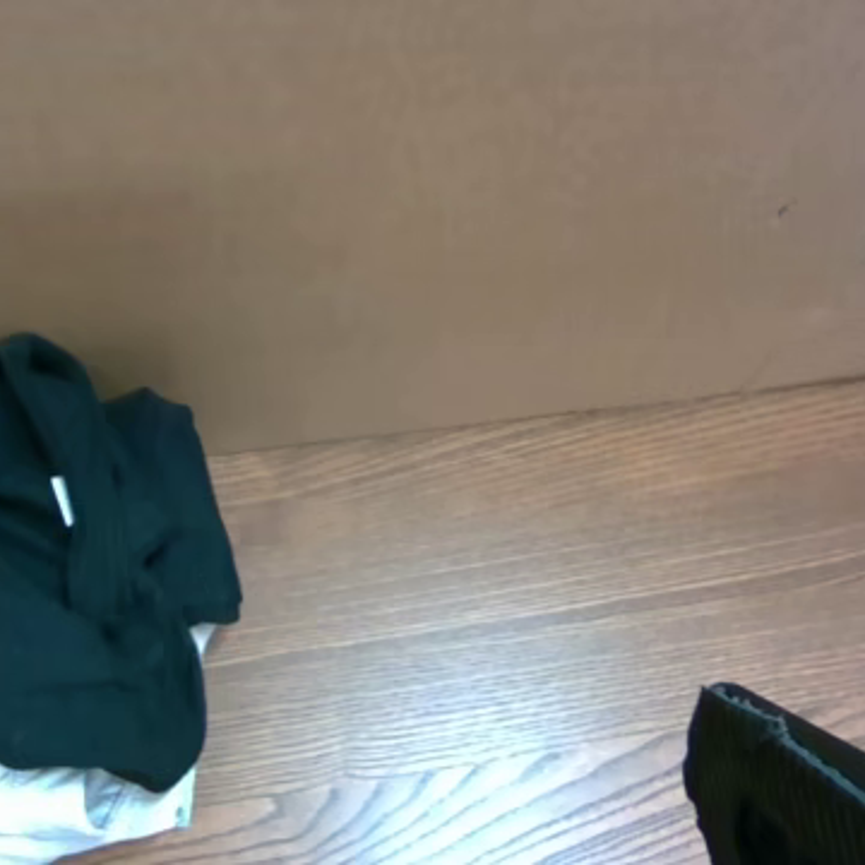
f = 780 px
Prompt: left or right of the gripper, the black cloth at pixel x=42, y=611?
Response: Left

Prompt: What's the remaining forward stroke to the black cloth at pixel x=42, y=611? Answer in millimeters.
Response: Approx. 243 mm

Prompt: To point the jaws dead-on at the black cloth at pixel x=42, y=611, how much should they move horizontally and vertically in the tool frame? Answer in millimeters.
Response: Left: 140 mm and down: 182 mm

